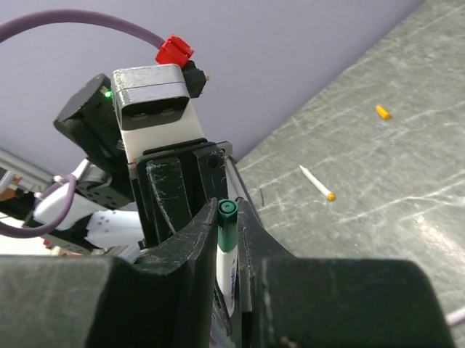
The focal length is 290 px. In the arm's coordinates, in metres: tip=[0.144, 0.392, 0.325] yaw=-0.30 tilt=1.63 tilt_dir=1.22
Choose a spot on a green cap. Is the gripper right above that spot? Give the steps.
Green cap: pixel (228, 237)
Where the gripper would land: (227, 207)
Gap right in the image: about -0.008 m
Gap up in the image: about -0.010 m
Image right, in the arm's axes = (cos(yaw), sin(yaw)) = (cos(-0.30), sin(-0.30)) = (0.955, -0.296)
Image up, in the arm's axes = (-sin(yaw), cos(yaw)) = (0.296, 0.955)
Move = gap right * image right + gap up * image up = -0.008 * (0.955, -0.296) + (-0.010) * (0.296, 0.955) = (-0.011, -0.007) m
Goal = tip + move = (0.144, 0.392) + (-0.011, -0.007) = (0.133, 0.385) m
Distance to move = sqrt((-0.011)^2 + (-0.007)^2) = 0.013 m
Lined up (within 0.02 m)? 0.013 < 0.02, so yes
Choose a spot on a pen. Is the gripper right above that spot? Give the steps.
Pen: pixel (227, 251)
Where the gripper would land: (227, 207)
Gap right in the image: about -0.019 m
Gap up in the image: about -0.010 m
Image right, in the arm's axes = (cos(yaw), sin(yaw)) = (cos(-0.30), sin(-0.30)) = (0.955, -0.296)
Image up, in the arm's axes = (-sin(yaw), cos(yaw)) = (0.296, 0.955)
Move = gap right * image right + gap up * image up = -0.019 * (0.955, -0.296) + (-0.010) * (0.296, 0.955) = (-0.021, -0.004) m
Goal = tip + move = (0.144, 0.392) + (-0.021, -0.004) = (0.123, 0.388) m
Distance to move = sqrt((-0.021)^2 + (-0.004)^2) = 0.021 m
Lined up (within 0.02 m)? 0.021 >= 0.02, so no
